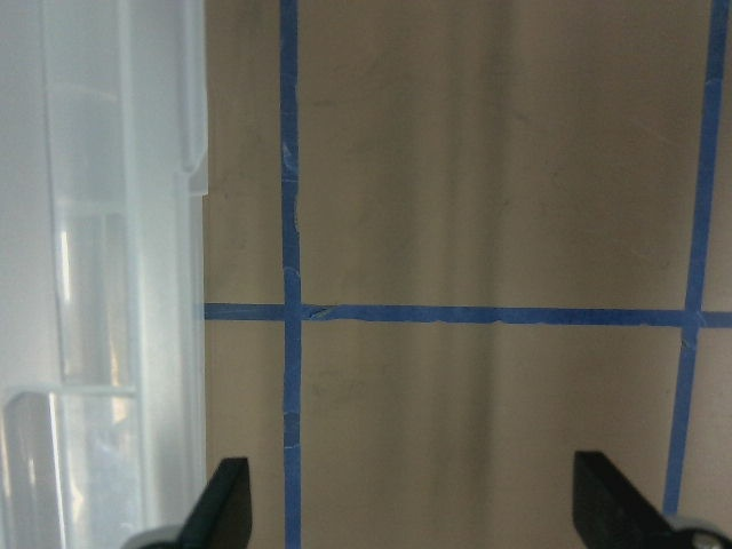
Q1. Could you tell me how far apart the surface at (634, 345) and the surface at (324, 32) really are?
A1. Approximately 25.7 centimetres.

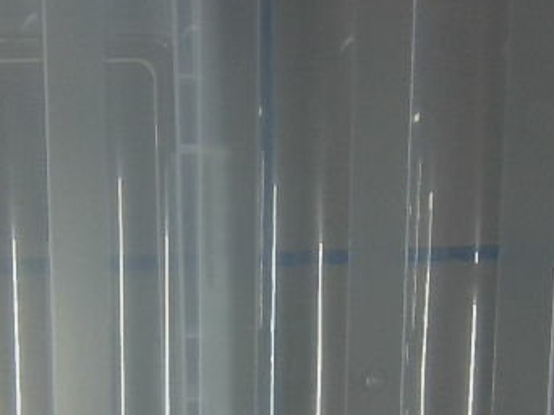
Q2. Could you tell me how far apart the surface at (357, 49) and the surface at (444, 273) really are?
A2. Approximately 15.4 centimetres.

